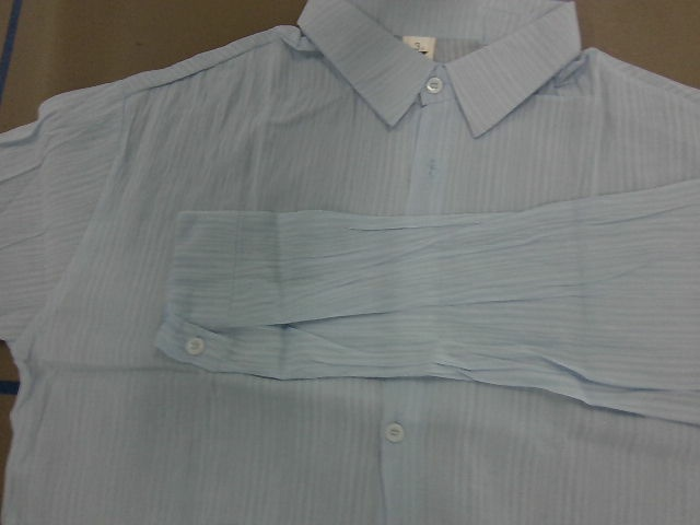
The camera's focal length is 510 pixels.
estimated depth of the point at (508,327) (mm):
343
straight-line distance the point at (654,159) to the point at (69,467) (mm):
469
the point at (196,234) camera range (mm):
380
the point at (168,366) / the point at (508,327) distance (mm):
239
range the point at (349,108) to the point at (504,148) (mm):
121
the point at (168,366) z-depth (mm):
360
